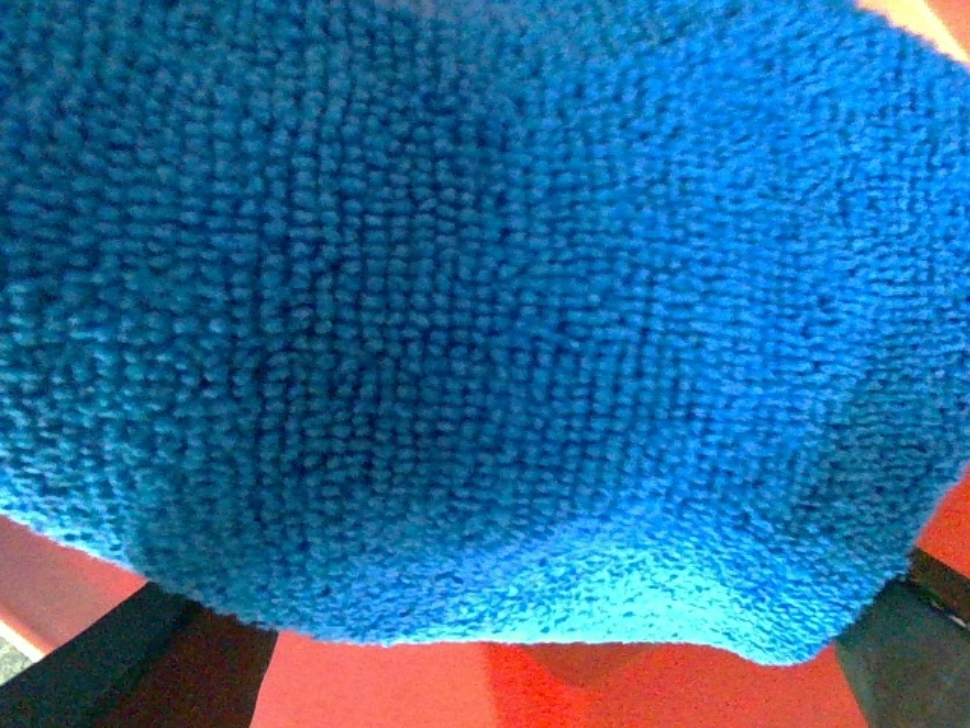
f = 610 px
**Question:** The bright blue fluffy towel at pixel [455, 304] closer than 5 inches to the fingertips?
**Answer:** yes

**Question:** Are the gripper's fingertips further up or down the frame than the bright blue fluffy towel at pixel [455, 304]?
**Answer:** down

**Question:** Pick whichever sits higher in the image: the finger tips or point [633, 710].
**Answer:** the finger tips

